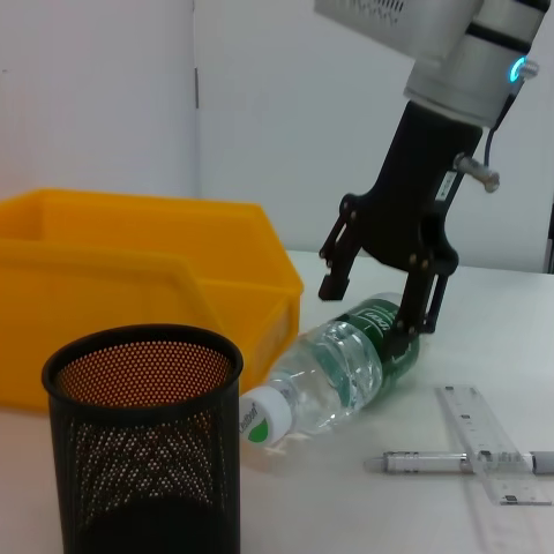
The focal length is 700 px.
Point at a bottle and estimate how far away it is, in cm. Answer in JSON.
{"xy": [332, 374], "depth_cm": 42.1}
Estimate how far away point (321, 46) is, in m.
0.752
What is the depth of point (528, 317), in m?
0.623
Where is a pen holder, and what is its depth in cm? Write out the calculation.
Pixel: (144, 451)
Endpoints: (52, 439), (238, 439)
Size in pixels = 238 − 52 = 186 px
Physical size ≈ 7.3 cm
Depth = focal length × physical size / size in pixels = 700 × 7.3 / 186 = 27.5 cm
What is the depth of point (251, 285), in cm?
51.6
